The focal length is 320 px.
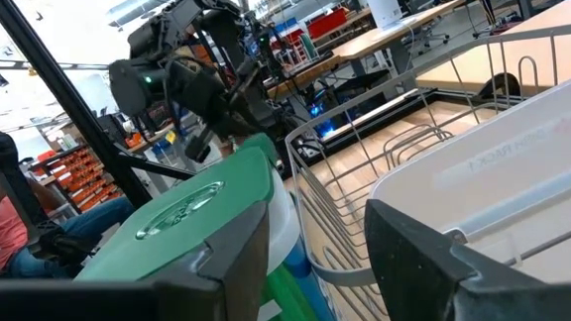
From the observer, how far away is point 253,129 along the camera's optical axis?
50.0 centimetres

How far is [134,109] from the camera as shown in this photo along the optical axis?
0.443 metres

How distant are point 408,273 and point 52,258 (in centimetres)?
100.2

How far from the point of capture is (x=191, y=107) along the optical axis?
459 millimetres

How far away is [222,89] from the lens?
1.550ft

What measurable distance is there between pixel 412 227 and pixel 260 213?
4.1cm

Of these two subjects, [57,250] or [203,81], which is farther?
[57,250]

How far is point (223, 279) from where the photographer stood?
2.24 inches

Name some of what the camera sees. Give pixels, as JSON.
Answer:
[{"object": "rack", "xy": [349, 277]}]

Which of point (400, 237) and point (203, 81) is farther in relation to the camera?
point (203, 81)

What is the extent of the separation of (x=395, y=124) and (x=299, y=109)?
84.59 inches

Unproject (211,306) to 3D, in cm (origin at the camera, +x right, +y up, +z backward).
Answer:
(-1.1, -2.2, -4.8)

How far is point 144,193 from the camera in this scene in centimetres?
77.1

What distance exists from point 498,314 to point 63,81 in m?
0.824

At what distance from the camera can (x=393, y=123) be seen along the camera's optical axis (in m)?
0.724

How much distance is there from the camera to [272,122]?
2.379ft

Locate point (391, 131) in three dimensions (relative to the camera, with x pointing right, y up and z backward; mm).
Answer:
(225, 62, -680)

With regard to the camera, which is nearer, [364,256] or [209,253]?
[209,253]
